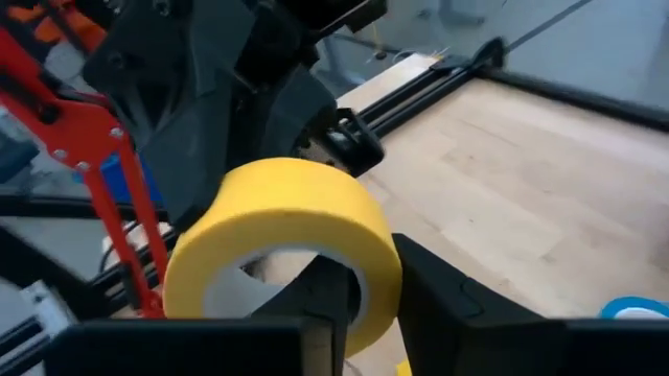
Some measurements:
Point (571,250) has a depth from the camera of 35 cm.
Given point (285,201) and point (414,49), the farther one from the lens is point (414,49).
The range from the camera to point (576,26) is 233 cm.
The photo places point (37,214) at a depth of 36 cm.
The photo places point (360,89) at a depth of 72 cm.
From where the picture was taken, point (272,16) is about 14 cm away.
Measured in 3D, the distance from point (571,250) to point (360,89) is 50 cm.
